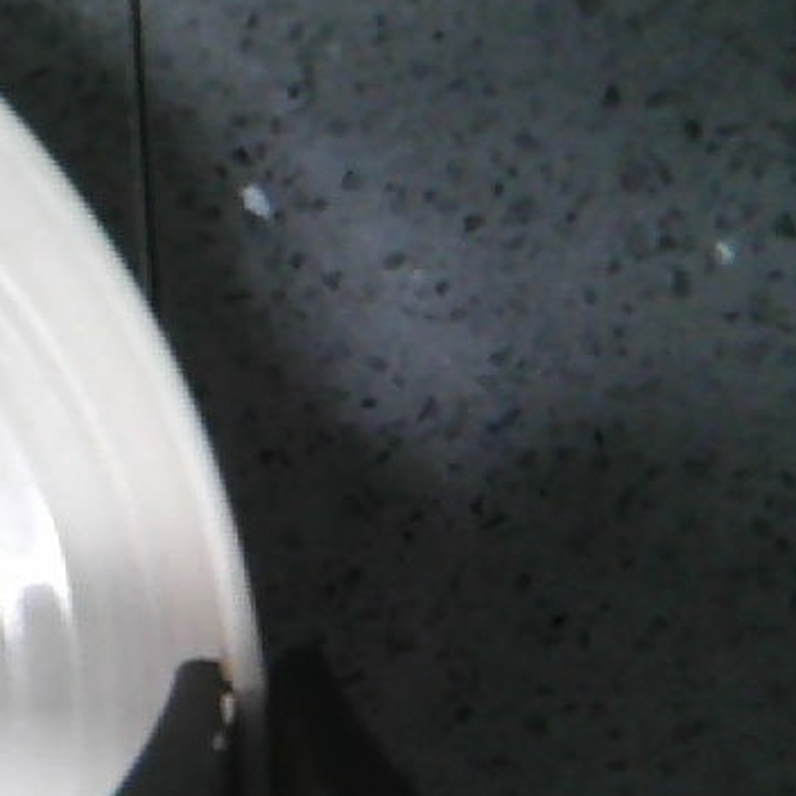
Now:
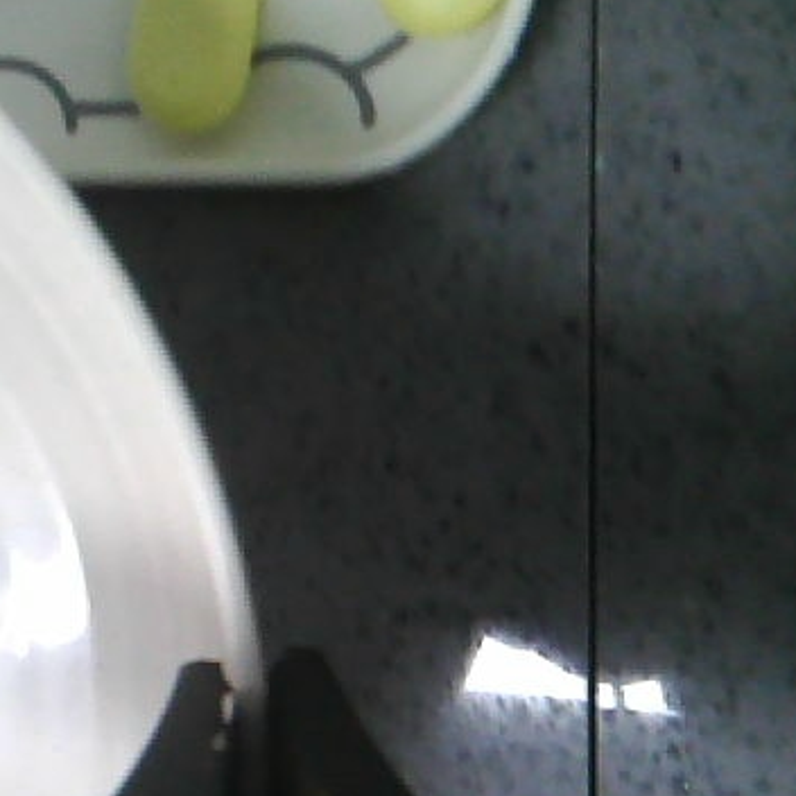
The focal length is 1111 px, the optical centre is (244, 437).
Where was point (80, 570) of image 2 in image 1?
moved
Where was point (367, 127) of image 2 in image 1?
out of view
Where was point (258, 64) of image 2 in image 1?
out of view
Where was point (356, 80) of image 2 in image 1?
out of view
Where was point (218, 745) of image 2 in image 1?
on the gripper
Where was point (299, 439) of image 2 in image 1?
out of view
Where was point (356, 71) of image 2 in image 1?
out of view
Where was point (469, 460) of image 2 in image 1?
out of view
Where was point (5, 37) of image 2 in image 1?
out of view
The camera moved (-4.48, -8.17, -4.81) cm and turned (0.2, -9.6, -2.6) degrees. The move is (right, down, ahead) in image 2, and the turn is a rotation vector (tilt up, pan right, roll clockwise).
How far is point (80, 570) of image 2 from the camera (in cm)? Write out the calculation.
Same point in image 1: it moved, so can't triangulate
Estimated depth ≈ 13.5 cm
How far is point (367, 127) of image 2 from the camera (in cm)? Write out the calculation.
Same point in image 1: out of view, so can't triangulate
Estimated depth ≈ 18.3 cm
